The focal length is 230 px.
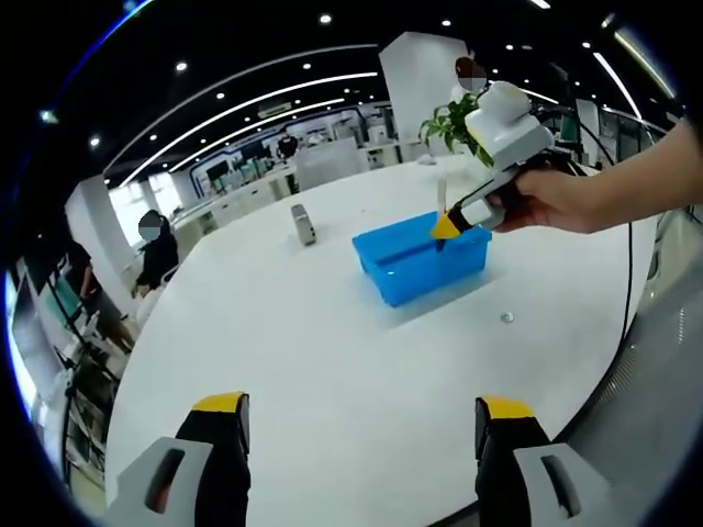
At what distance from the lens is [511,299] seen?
248 mm

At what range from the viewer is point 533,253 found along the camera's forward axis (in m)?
0.305

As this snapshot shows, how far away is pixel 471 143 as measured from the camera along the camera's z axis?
558 mm

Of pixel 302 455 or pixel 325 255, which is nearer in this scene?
pixel 302 455

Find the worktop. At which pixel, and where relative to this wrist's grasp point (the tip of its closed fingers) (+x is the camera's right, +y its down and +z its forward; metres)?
[331, 363], offset (-0.040, 0.027, 0.124)

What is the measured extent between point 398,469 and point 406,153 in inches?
142.95

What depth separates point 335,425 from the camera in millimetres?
182

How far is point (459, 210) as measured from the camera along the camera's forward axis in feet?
0.730

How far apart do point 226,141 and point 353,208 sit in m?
5.389

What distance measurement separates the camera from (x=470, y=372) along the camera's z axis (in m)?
0.193

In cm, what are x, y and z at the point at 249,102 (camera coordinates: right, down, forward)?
(-202.8, -320.3, 277.3)

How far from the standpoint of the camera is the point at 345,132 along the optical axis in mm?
3077

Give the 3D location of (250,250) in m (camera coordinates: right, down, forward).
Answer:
(-0.304, -0.090, 0.563)

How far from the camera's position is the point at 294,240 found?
1.756 feet

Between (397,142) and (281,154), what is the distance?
8.380 ft

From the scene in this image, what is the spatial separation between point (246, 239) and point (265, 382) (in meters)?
0.552

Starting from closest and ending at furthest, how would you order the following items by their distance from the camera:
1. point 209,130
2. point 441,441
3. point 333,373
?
point 441,441
point 333,373
point 209,130

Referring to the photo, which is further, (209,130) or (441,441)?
(209,130)
